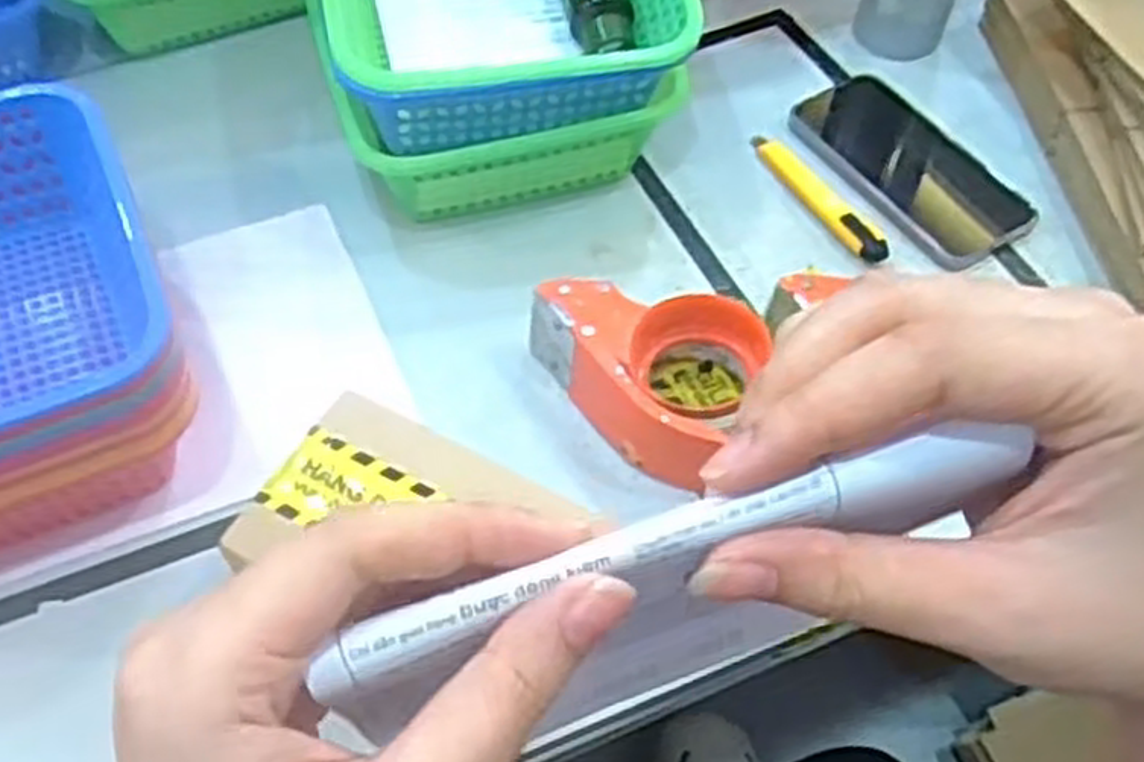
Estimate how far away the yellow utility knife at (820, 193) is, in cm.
74.9
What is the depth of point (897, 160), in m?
0.76
